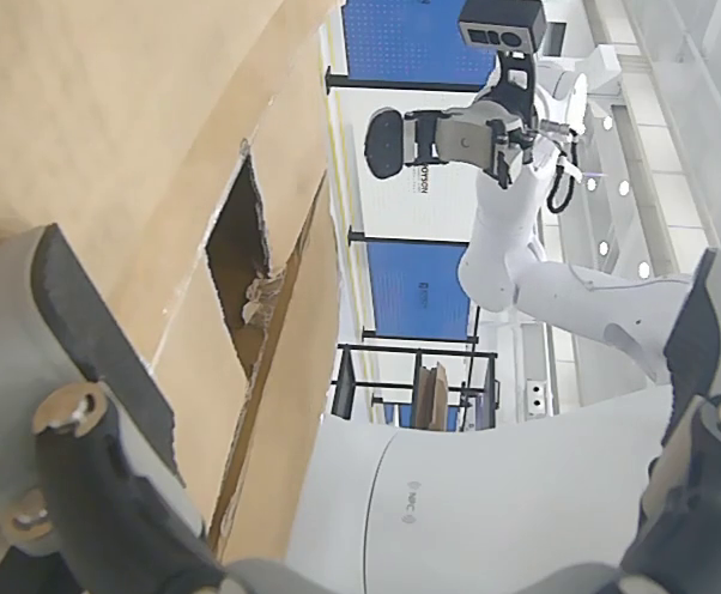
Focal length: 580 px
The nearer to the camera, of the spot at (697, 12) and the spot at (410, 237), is the spot at (410, 237).
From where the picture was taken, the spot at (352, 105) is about three hundred fifty-seven centimetres away.
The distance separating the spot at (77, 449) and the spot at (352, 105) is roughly three hundred sixty-nine centimetres.
